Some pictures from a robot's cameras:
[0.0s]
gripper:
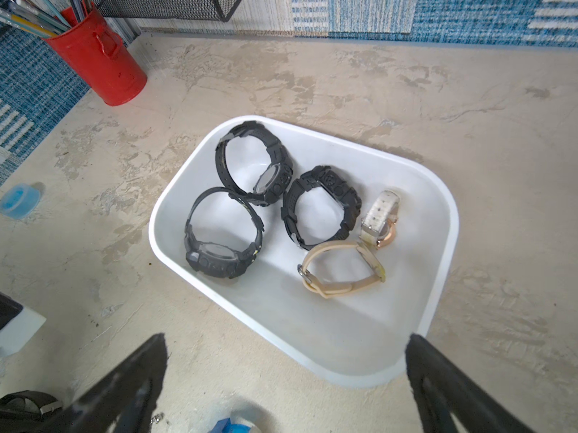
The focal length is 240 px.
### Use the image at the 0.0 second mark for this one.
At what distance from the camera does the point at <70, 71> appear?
Seen from the camera, the point at <70, 71> lies at a depth of 20.9 in.

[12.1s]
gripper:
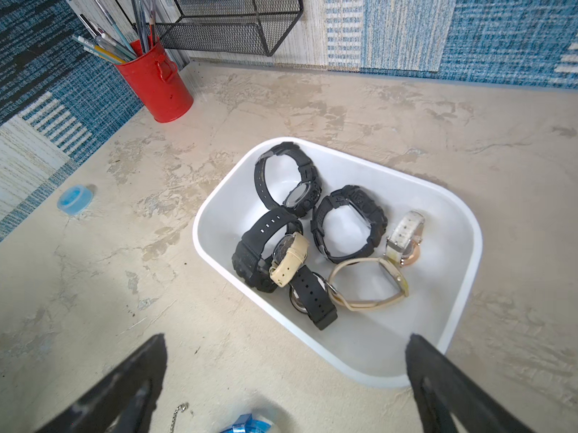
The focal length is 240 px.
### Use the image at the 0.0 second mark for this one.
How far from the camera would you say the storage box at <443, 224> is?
From the lens, the storage box at <443, 224> is about 7.2 in away.

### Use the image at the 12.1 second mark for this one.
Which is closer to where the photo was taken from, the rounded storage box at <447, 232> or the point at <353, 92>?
For the rounded storage box at <447, 232> versus the point at <353, 92>, closer to the camera is the rounded storage box at <447, 232>.

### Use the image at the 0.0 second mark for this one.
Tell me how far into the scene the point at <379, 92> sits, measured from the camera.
Along the camera's viewing axis, the point at <379, 92> is 13.1 in out.

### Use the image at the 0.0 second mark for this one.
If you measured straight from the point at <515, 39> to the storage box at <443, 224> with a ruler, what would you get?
As the crow flies, the point at <515, 39> to the storage box at <443, 224> is 13.5 in.

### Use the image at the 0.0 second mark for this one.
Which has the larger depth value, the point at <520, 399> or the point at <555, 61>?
From the camera's viewpoint, the farther of the point at <520, 399> and the point at <555, 61> is the point at <555, 61>.

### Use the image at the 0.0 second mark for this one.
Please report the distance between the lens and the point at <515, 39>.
The point at <515, 39> has a depth from the camera of 13.3 in.

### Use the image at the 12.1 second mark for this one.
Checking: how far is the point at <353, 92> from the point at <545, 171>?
Measured in 3D, the distance from the point at <353, 92> to the point at <545, 171> is 10.9 in.

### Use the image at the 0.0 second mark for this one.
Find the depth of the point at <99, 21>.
The z-distance from the camera to the point at <99, 21> is 14.8 in.

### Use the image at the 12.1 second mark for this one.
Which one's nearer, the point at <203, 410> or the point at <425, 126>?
When the point at <203, 410> and the point at <425, 126> are compared by distance to the camera, the closer is the point at <203, 410>.

